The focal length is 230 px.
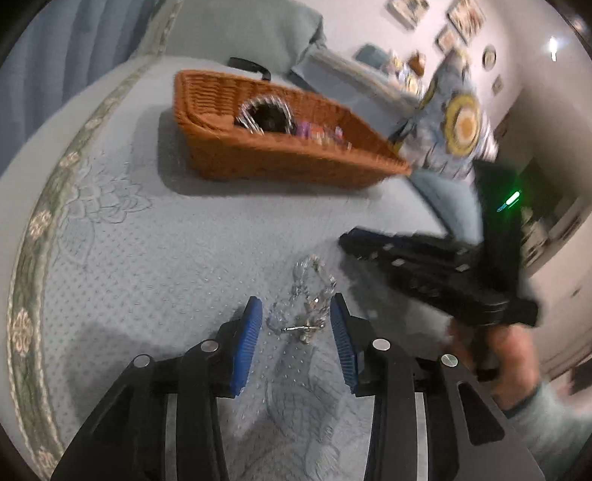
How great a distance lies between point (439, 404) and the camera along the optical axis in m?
0.047

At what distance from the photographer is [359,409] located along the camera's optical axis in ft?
0.377

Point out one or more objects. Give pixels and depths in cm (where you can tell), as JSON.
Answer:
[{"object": "clear crystal bead bracelet", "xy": [309, 293]}, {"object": "basket", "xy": [283, 161], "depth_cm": 19.2}]

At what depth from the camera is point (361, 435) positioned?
4.05 inches

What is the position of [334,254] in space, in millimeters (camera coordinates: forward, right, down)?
(195, 33, 12)

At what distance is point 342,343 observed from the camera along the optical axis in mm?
86

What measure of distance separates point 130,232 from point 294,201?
14.6 centimetres

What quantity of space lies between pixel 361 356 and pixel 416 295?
0.251 feet

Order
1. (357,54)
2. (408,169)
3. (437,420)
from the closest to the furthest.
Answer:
(437,420) → (408,169) → (357,54)

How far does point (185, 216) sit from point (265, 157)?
79 millimetres

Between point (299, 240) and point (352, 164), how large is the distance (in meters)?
0.089

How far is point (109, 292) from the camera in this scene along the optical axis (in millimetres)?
99

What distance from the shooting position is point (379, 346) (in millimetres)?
72

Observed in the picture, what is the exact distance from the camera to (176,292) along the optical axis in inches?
4.71

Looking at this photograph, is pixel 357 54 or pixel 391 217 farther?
pixel 357 54

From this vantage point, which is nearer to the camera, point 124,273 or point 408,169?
point 124,273

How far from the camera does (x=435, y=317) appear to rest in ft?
0.664

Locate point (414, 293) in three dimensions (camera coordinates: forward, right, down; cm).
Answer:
(12.6, 7.2, 3.2)
